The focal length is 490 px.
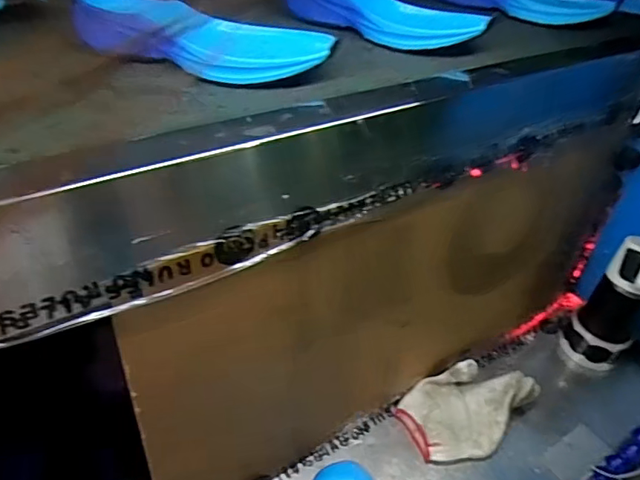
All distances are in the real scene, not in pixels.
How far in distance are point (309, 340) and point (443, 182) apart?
0.203m

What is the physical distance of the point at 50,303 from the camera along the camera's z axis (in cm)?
31.2

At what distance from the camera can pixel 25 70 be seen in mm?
438

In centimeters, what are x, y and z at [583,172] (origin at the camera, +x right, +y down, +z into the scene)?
(34.1, -8.7, 64.4)

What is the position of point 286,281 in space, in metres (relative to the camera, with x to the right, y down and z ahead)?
(-0.028, 0.035, 0.414)

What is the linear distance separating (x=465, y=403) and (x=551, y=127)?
0.360 metres

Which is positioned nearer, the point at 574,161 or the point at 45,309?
the point at 45,309

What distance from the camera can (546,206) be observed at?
2.079 ft

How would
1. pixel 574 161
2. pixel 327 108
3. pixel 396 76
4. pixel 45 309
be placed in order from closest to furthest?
pixel 45 309 < pixel 327 108 < pixel 396 76 < pixel 574 161

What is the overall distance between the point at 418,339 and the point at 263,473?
9.38 inches

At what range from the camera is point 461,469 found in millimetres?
593

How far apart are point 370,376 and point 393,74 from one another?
0.351m

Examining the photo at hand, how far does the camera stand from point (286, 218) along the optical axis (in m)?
0.387

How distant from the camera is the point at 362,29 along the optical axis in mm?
522

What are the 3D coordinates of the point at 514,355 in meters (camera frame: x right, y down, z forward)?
(0.288, 0.171, 0.740)

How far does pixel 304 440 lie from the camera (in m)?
0.580

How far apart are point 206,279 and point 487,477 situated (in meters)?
0.437

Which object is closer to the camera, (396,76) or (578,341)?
(396,76)

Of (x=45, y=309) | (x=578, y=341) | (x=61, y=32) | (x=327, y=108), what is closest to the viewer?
(x=45, y=309)

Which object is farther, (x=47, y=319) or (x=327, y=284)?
(x=327, y=284)

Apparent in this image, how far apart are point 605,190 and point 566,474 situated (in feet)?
1.238

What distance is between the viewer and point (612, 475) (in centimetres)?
54.2

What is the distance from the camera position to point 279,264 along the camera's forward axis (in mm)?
403
